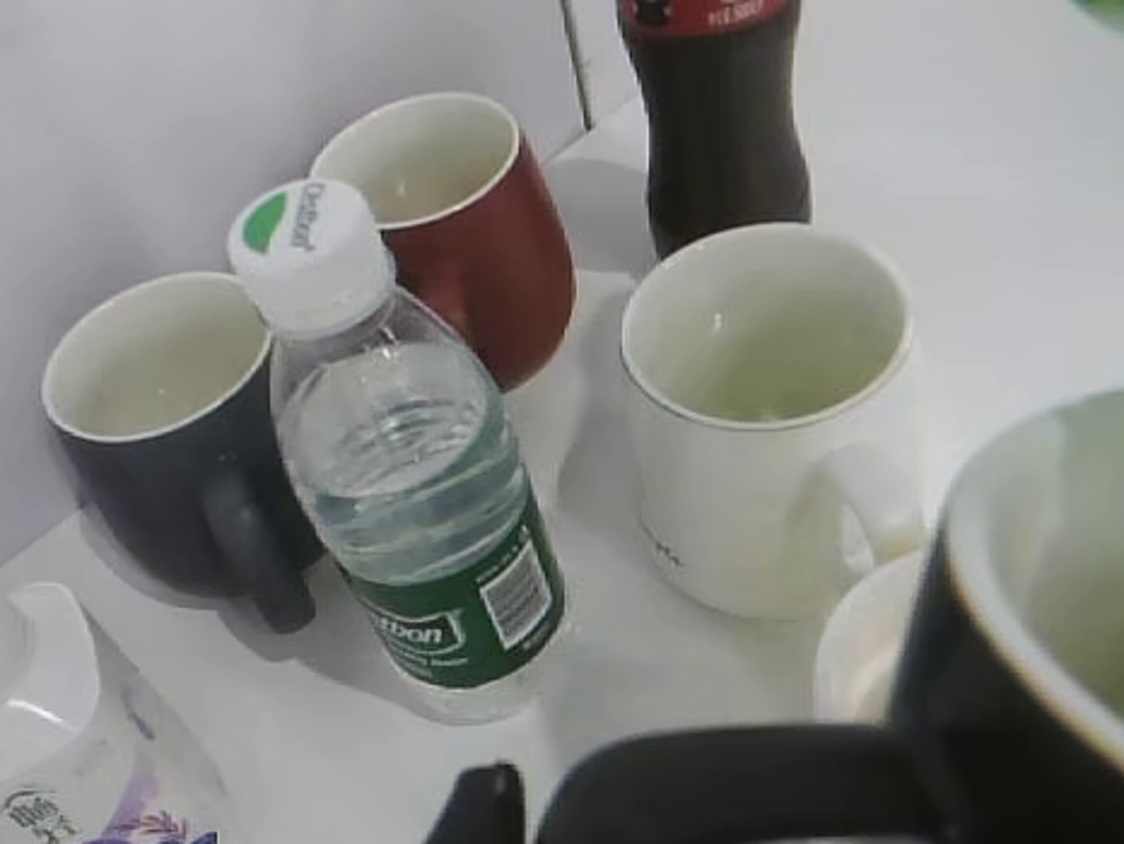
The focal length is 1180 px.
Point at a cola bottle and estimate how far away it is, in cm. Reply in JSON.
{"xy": [715, 109], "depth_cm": 40.1}
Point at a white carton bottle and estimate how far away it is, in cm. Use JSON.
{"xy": [20, 748], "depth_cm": 27.9}
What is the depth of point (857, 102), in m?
0.515
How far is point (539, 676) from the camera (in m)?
0.358
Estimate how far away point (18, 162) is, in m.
0.390
